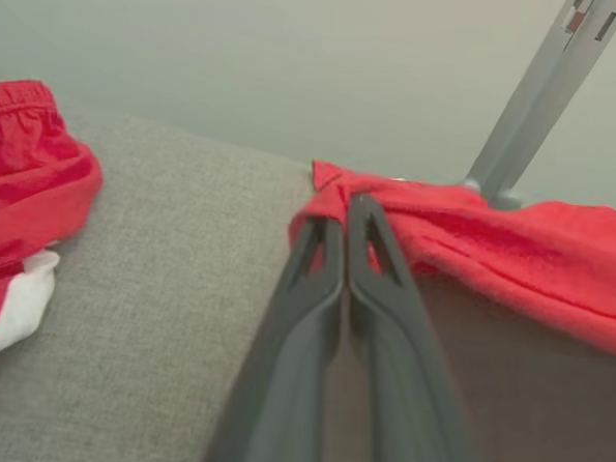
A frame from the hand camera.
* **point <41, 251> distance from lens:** 0.22 meters
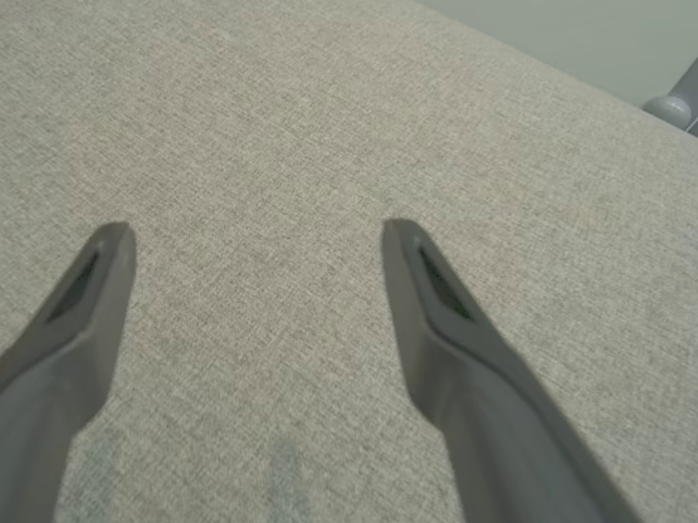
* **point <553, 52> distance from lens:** 0.62 meters
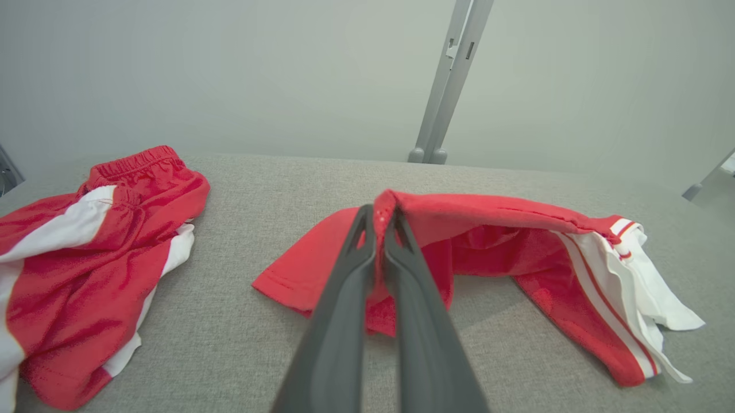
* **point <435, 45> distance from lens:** 0.58 meters
